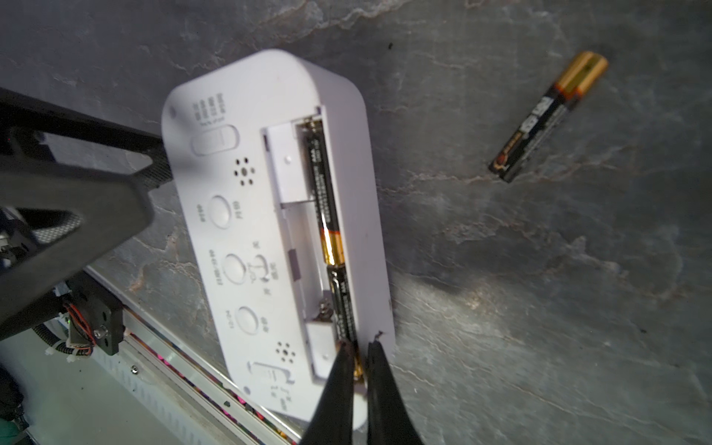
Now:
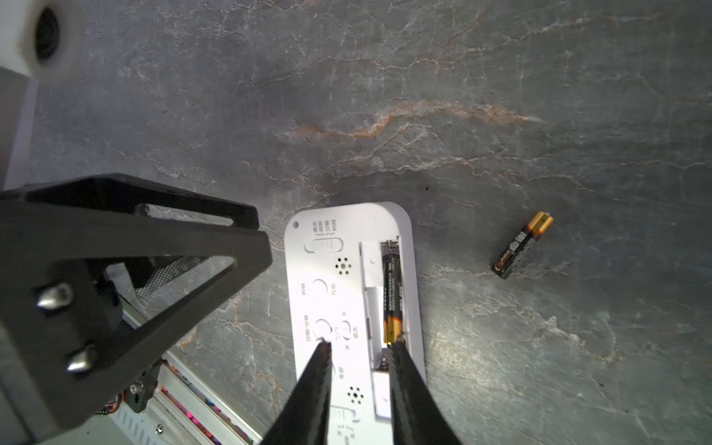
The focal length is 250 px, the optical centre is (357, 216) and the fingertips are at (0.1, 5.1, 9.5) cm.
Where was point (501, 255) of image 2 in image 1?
[506, 144]
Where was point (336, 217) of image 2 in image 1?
[223, 89]
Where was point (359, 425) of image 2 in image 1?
[294, 387]
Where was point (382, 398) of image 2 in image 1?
[320, 355]
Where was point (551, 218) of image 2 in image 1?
[604, 62]
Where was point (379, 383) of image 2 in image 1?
[316, 338]
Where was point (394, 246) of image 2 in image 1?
[317, 128]
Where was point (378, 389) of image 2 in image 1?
[315, 344]
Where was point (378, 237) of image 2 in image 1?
[290, 115]
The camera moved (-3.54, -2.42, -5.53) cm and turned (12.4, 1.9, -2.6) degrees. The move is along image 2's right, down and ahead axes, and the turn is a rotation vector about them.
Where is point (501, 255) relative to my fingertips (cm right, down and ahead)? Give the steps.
Match in image 1: (506, 144)
Lens distortion: small, but non-square pixels can throw off triangulation
Estimated depth ≈ 15.9 cm
Right of the camera ≈ 9.1 cm
Down from the camera ≈ 2.3 cm
From the fingertips = (right, down, depth) - fingertips = (9.1, 2.3, 15.9) - (0.1, 5.1, 9.5) = (9.0, -2.8, 6.4) cm
Would closing now pinch that exact spot? no
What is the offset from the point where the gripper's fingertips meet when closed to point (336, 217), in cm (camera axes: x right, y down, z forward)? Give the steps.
Match in image 1: (223, 89)
Lens distortion: small
Without the rotation = (223, 89) rotated by (-12.4, -1.9, 2.6) degrees = (228, 144)
Parallax in x = 228 - 336 = -108 px
Pixels from centre = 228 - 357 = -129 px
Depth = (focal length · move right - pixels from centre · move ahead) / parallax = (250 · (-3.54) - (-129) · (-5.53)) / (-108) = (-885 - 713.37) / (-108) = -1598.37 / (-108) = 14.8 cm
Right of the camera = (x - centre x) · depth / focal length = (336 - 357) · 14.8 / 250 = -1.2 cm
Down from the camera = (y - centre y) · depth / focal length = (217 - 216) · 14.8 / 250 = 0.1 cm
From the fingertips = (right, down, depth) - fingertips = (-1.2, 0.1, 14.8) - (0.1, 5.1, 9.5) = (-1.3, -5.0, 5.3) cm
Would closing now pinch that exact spot? no
